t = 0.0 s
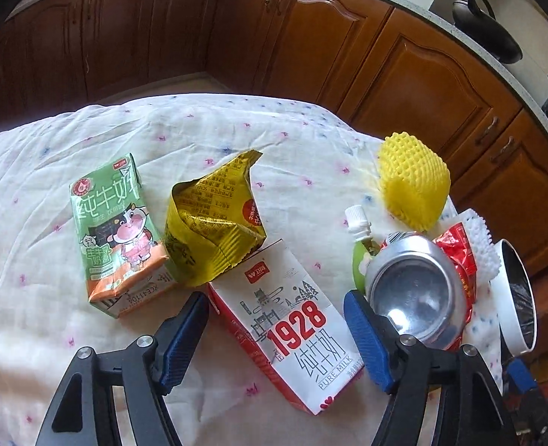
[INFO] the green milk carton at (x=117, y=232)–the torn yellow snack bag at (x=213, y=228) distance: 5.7 centimeters
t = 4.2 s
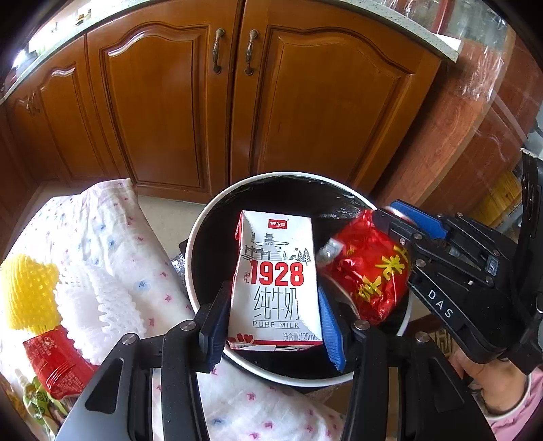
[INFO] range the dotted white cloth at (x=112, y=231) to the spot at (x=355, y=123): 48.8 centimeters
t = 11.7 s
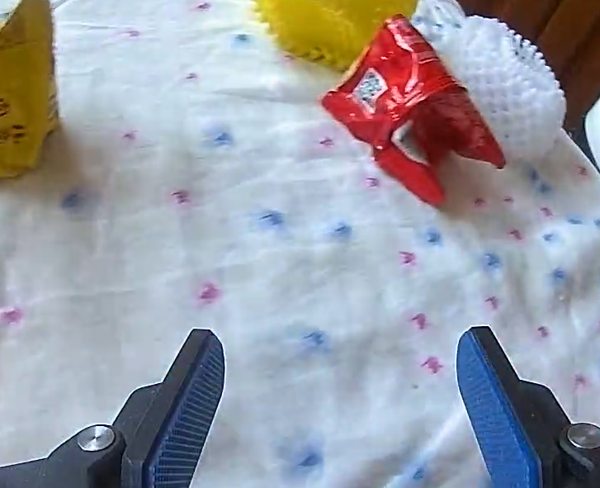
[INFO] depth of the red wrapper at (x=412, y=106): 21.0 centimeters
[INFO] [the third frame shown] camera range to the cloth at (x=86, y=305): 17.8 centimeters
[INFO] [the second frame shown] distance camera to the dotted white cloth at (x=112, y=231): 18.6 centimeters
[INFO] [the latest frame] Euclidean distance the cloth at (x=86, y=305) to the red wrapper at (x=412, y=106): 15.5 centimeters
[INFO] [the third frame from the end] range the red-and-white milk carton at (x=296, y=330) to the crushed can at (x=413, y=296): 6.4 centimeters
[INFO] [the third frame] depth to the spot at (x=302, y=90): 26.7 centimeters
